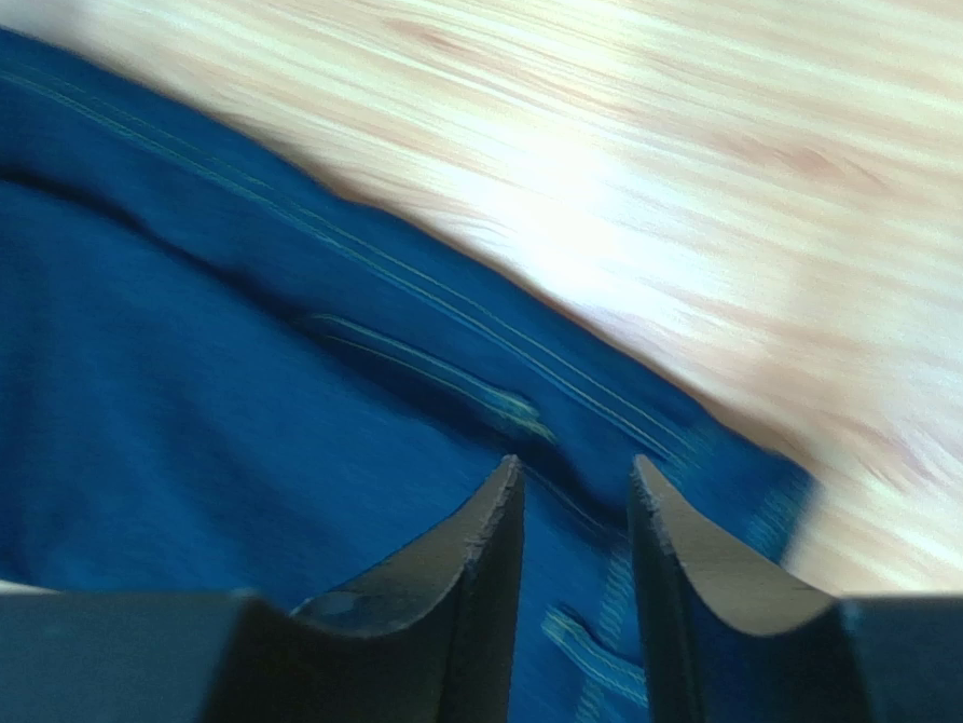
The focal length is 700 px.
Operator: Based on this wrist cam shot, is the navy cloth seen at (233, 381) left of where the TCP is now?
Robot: yes
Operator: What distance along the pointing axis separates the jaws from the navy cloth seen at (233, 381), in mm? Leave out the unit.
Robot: 108
